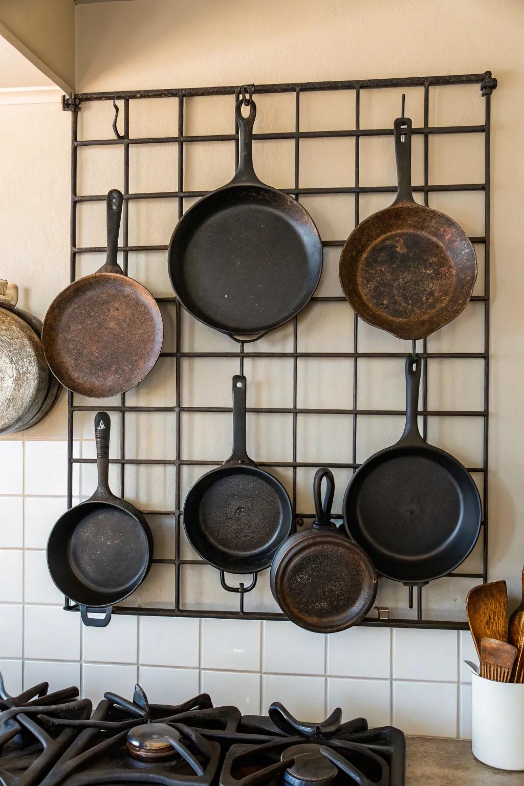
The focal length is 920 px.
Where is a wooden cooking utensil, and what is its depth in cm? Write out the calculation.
Location: (488, 612)
Opposite edges: (479, 657), (490, 582)
Span in pixels = √((490 - 479)² + (657 - 582)²) = 76 px
True span ≈ 12.3 cm
Distance = focal length × true span / span in pixels = 920 × 12.3 / 76 = 148.9 cm
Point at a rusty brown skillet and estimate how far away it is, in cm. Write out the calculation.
Location: (407, 260)
Opposite edges: (400, 117), (412, 337)
Span in pixels = √((412 - 400)² + (337 - 117)²) = 220 px
True span ≈ 37.0 cm
Distance = focal length × true span / span in pixels = 920 × 37.0 / 220 = 154.7 cm
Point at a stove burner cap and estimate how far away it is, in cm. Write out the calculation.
Location: (152, 741)
Opposite edges: (126, 743), (180, 738)
Span in pixels = √((180 - 126)² + (743 - 738)²) = 54 px
True span ≈ 8.4 cm
Distance = focal length × true span / span in pixels = 920 × 8.4 / 54 = 143.1 cm
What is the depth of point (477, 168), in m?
1.57
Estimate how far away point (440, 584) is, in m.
1.58
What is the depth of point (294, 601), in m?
1.52
